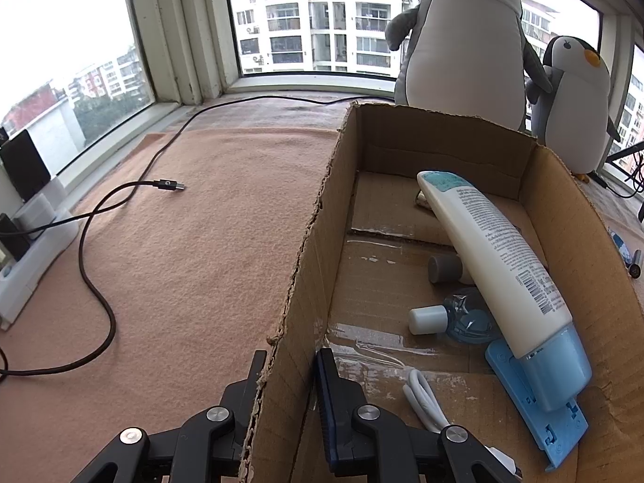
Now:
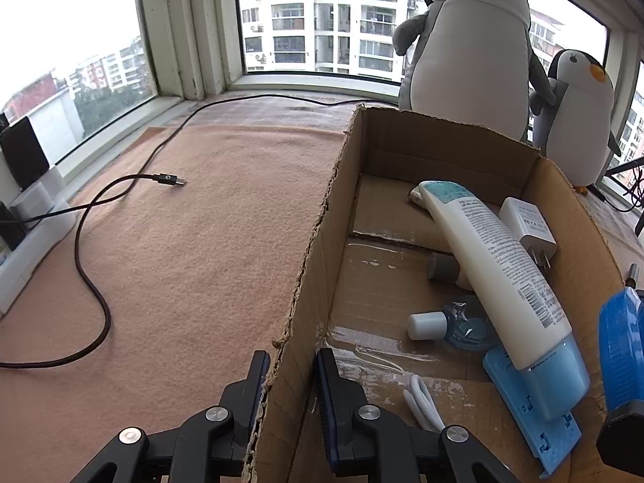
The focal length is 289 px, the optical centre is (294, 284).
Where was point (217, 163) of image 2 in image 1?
[216, 167]
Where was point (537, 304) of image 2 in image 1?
[536, 291]
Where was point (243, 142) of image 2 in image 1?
[241, 145]
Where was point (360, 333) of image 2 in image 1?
[361, 330]
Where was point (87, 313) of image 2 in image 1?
[92, 319]
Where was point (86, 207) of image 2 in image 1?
[89, 216]
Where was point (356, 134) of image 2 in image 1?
[351, 131]
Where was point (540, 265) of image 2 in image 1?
[540, 253]
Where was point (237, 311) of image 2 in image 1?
[238, 312]
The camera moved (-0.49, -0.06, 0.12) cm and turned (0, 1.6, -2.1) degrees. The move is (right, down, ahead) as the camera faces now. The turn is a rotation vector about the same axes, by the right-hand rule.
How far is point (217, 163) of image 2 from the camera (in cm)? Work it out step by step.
In image 1: (216, 167)
Lens distortion: too large to triangulate
Estimated depth ≈ 25.3 cm
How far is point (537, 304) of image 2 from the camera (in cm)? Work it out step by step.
In image 1: (536, 291)
Lens distortion: too large to triangulate
Estimated depth ≈ 9.6 cm
